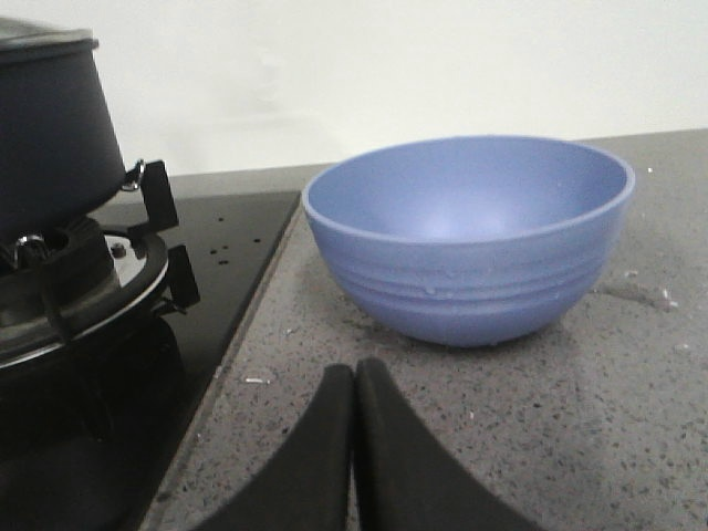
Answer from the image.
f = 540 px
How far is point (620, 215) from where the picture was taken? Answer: 0.210 m.
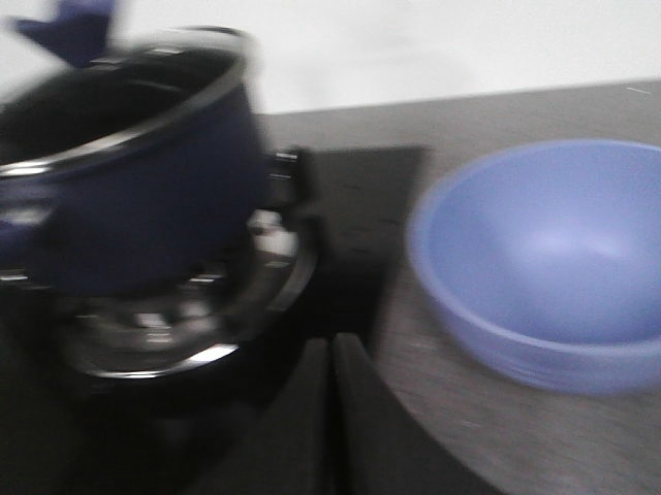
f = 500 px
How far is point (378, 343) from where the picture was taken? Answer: 0.295 m.
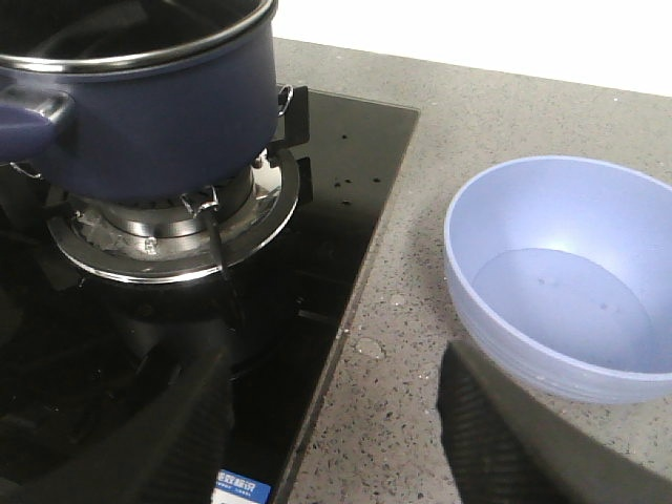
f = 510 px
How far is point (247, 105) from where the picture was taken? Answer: 0.285 m.
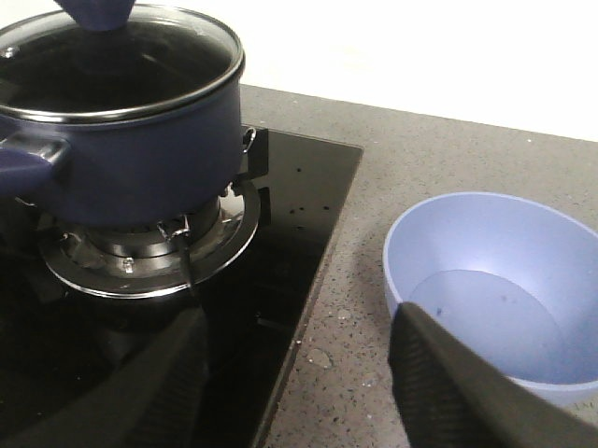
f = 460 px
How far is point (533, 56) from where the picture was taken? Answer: 0.501 m.
